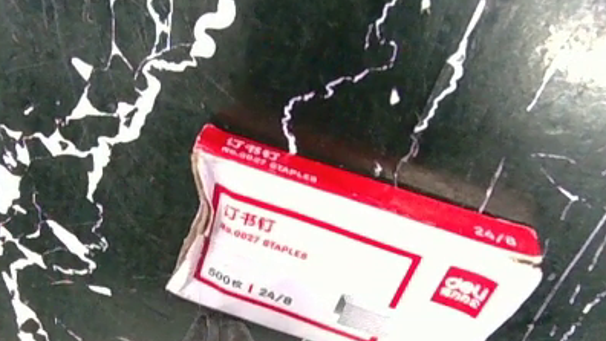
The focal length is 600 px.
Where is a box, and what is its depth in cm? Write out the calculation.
Location: (400, 279)
Endpoints: (198, 215), (512, 314)
Span in pixels = √((512 - 198)² + (314 - 215)²) = 329 px
True span ≈ 6.4 cm
Distance from the camera = focal length × true span / span in pixels = 600 × 6.4 / 329 = 11.7 cm
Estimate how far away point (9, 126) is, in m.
0.136
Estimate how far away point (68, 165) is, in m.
0.139
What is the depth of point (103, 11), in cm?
11.3
